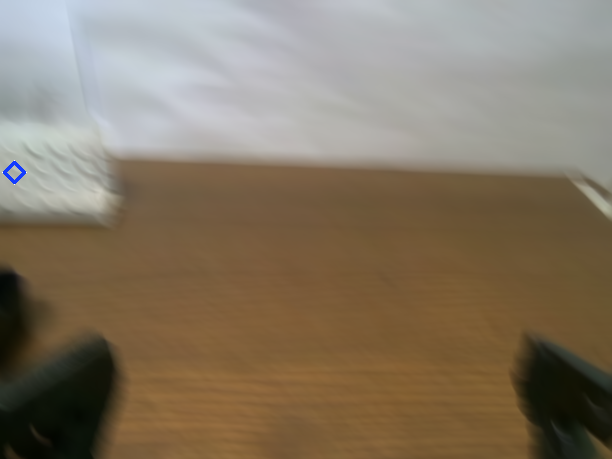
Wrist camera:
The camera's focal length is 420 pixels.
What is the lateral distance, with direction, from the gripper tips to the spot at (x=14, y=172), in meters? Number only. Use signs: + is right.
-0.308
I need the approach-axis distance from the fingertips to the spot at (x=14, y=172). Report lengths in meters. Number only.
0.314
